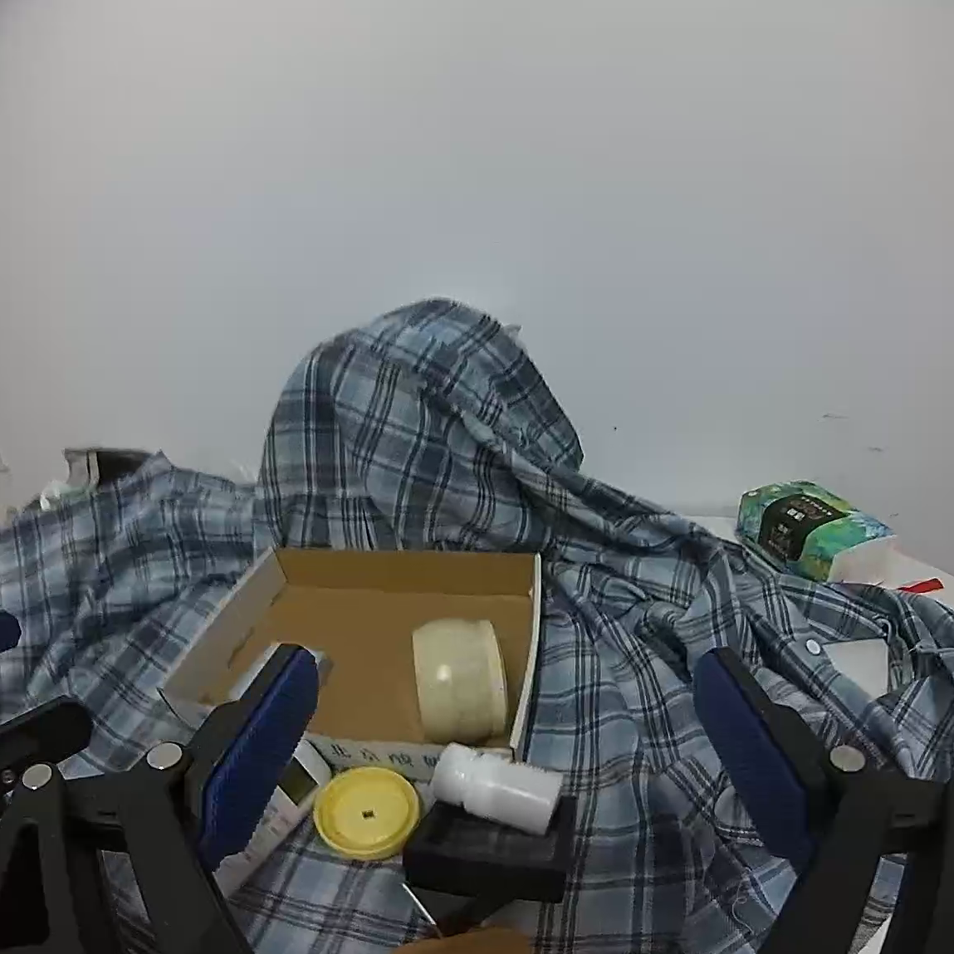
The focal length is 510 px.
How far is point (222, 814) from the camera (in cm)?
5.9
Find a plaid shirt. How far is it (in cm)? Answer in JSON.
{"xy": [669, 619], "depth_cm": 30.3}
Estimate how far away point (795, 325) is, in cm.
42.8
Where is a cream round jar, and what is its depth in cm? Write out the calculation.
Position in the image: (462, 677)
Opposite edges: (416, 686), (505, 677)
Apparent size = sqrt((505 - 416)^2 + (686 - 677)^2) = 89 px
Actual size: about 4.6 cm
Depth = focal length * actual size / apparent size = 510 * 4.6 / 89 = 26.4 cm
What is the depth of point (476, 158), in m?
0.399
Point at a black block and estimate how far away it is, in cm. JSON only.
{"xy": [487, 855], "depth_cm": 17.6}
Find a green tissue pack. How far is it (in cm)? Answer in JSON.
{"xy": [810, 527], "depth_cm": 37.5}
